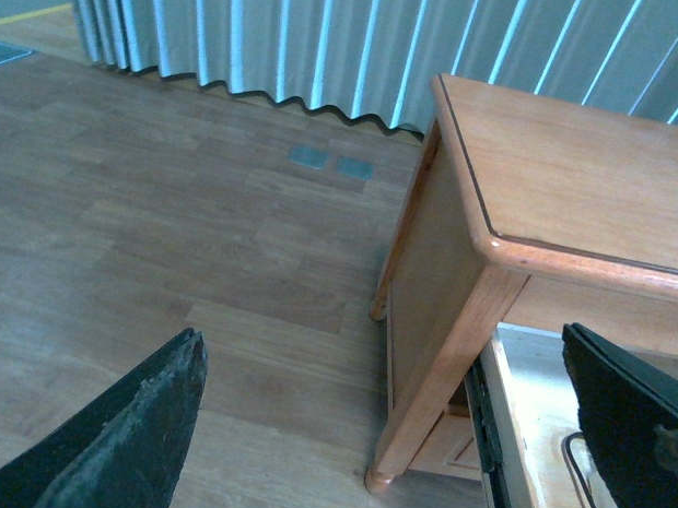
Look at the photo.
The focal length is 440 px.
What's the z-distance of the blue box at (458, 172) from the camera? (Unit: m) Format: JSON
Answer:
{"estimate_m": null}
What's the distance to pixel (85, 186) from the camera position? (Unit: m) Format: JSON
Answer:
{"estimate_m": 1.18}
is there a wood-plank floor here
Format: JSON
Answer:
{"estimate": true}
